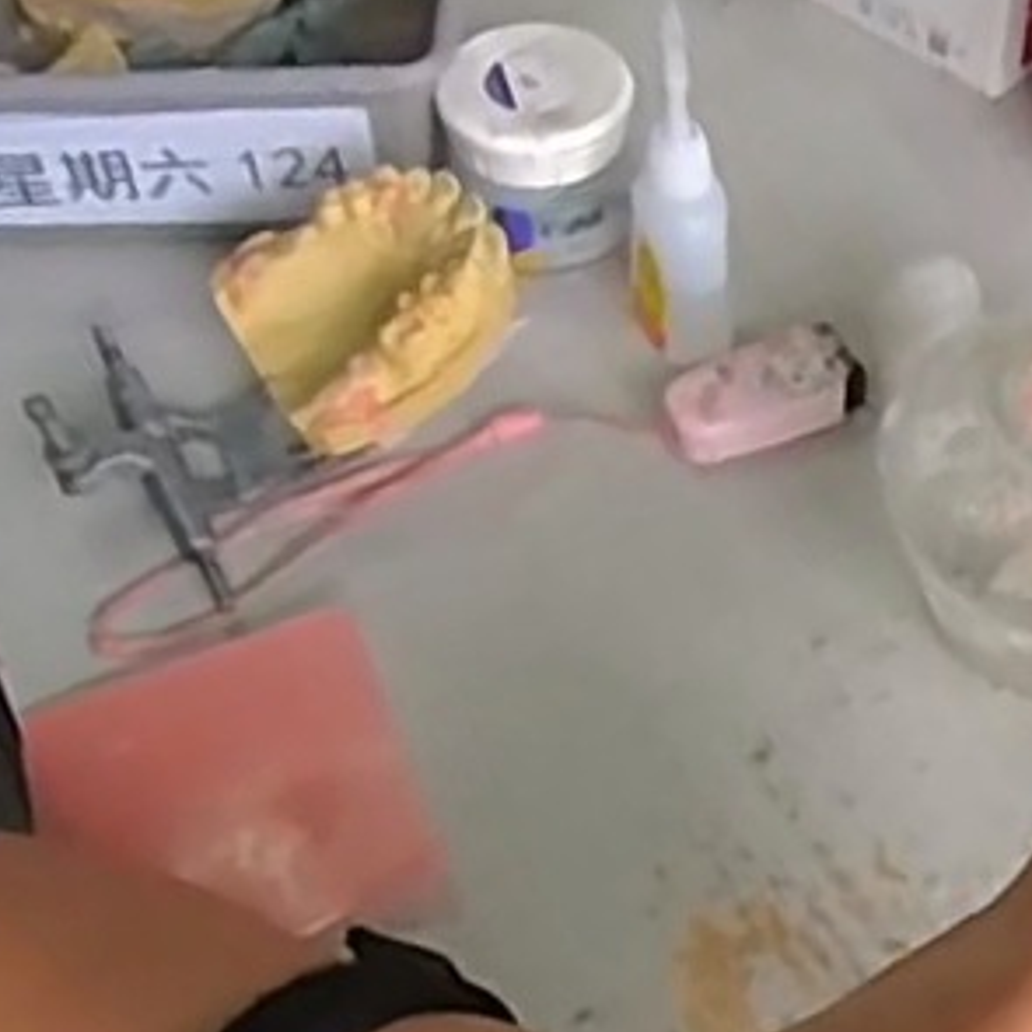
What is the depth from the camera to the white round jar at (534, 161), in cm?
51.8
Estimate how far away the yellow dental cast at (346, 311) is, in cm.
47.2
